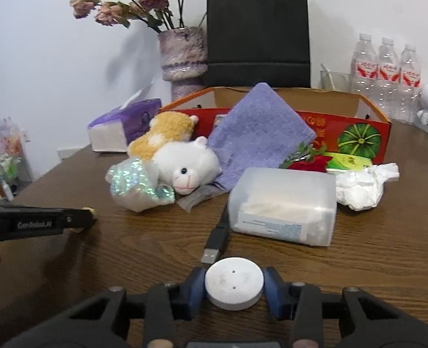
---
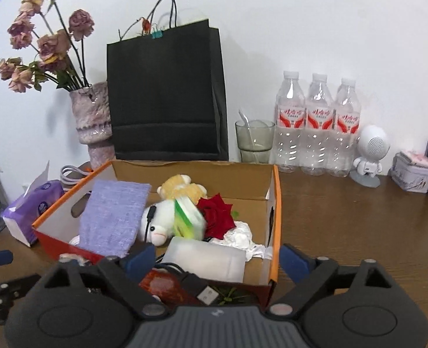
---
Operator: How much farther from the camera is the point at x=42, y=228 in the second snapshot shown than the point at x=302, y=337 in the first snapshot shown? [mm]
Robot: 194 mm
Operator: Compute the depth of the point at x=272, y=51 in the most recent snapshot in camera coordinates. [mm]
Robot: 417 mm
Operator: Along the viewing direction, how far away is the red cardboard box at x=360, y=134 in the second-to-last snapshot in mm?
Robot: 274 mm
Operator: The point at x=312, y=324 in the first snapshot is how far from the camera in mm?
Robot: 58 mm
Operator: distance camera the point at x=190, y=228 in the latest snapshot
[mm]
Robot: 238 mm
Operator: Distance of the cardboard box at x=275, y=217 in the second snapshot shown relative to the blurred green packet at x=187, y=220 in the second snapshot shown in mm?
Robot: 98 mm
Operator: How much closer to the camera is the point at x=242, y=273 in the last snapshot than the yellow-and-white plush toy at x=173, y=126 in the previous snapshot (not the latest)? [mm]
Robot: 116 mm
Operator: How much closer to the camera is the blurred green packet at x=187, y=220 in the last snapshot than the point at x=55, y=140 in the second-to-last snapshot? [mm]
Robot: 944 mm
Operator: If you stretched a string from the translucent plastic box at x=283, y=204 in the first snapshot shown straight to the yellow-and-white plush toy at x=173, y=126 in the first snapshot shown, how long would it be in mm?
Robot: 188 mm
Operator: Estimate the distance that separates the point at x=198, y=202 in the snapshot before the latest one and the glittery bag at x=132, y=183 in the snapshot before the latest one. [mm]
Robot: 69 mm
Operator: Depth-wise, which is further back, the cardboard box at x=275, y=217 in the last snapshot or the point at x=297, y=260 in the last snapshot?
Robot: The cardboard box at x=275, y=217 in the last snapshot
